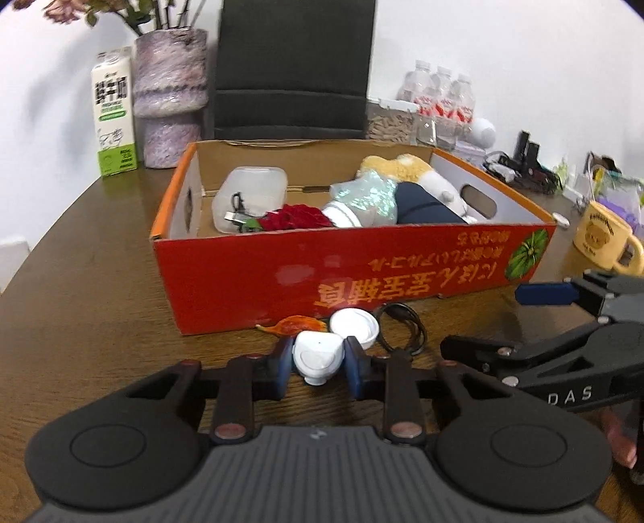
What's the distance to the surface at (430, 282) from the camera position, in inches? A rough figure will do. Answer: Approximately 8 inches.
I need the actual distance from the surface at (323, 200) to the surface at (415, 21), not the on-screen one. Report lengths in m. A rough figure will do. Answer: Looks like 0.51 meters.
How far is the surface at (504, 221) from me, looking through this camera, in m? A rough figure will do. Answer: Roughly 0.29 meters from the viewpoint.
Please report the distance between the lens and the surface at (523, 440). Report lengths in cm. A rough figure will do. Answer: That's 5 centimeters.
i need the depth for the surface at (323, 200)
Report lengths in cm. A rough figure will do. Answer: The depth is 36 centimeters.
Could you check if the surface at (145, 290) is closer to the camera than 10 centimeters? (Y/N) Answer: N
